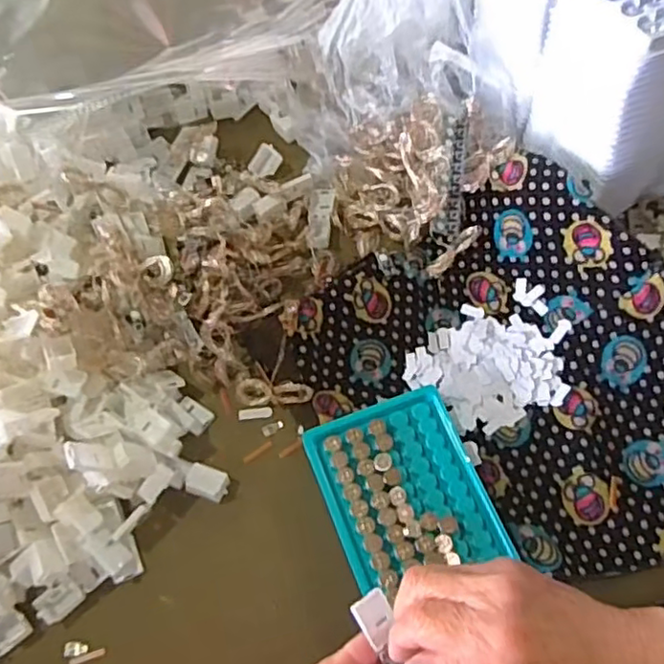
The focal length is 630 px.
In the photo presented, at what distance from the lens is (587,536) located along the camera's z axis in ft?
1.242

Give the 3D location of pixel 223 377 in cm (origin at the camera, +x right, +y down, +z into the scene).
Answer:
(-7.7, 3.6, 45.3)

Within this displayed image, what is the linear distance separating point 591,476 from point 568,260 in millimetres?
147

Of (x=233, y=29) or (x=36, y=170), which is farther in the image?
(x=233, y=29)

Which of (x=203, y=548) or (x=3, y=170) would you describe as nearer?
(x=203, y=548)

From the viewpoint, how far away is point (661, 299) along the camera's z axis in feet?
1.346

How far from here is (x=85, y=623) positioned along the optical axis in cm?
38.0

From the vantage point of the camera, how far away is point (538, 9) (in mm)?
450

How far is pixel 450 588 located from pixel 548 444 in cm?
16.2

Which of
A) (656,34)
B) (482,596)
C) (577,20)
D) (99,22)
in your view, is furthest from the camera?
(99,22)

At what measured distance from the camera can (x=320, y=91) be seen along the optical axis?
22.11 inches

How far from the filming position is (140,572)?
393mm

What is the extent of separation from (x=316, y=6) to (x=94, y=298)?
0.377m

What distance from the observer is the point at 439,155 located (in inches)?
18.39

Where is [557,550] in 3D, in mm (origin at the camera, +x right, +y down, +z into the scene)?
(139, 137, 369)

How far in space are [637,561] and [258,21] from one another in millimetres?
565

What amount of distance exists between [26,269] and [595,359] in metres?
0.391

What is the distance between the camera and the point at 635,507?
38.4 centimetres

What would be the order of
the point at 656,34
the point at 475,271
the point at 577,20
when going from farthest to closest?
the point at 475,271
the point at 577,20
the point at 656,34

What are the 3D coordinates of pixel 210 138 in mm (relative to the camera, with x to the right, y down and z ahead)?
(-101, -158, 561)

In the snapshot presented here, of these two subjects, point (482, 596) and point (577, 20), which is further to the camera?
point (577, 20)

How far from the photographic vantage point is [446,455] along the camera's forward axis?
0.399 meters

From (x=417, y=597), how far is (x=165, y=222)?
1.092 feet
